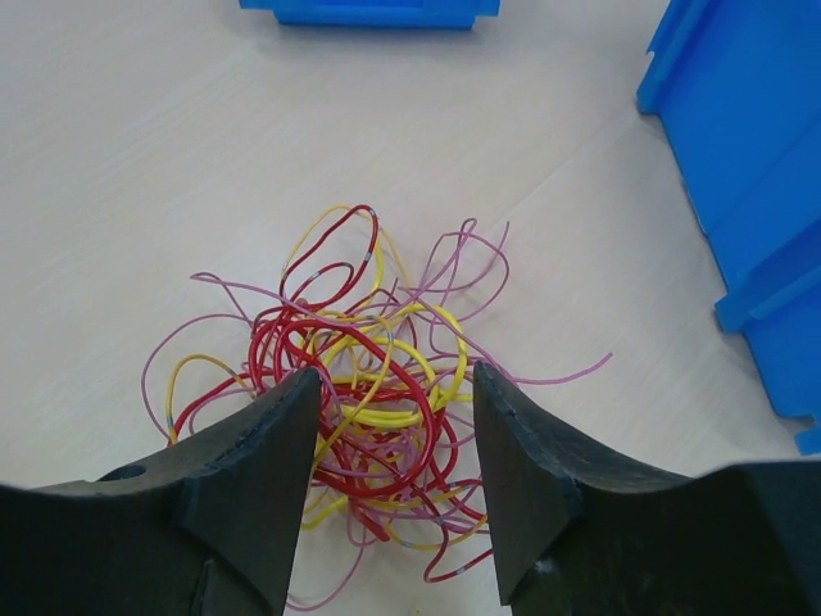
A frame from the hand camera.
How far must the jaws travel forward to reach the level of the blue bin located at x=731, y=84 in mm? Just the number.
139
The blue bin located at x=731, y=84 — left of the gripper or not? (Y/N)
N
